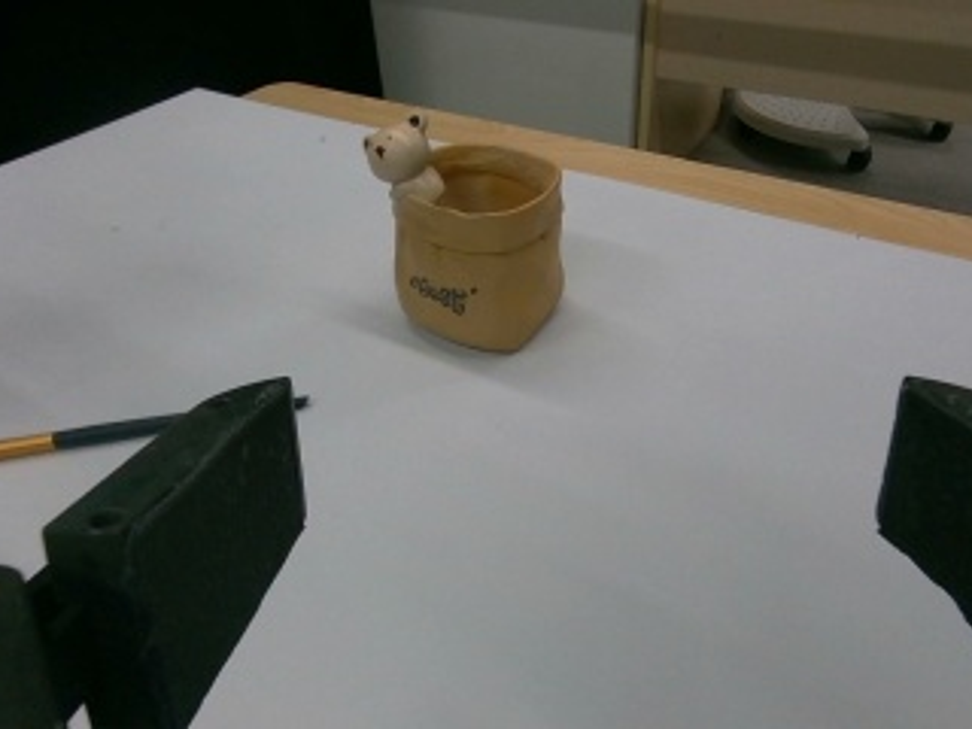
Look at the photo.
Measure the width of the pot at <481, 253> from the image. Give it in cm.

8.0 centimetres

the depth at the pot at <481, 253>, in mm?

283 millimetres

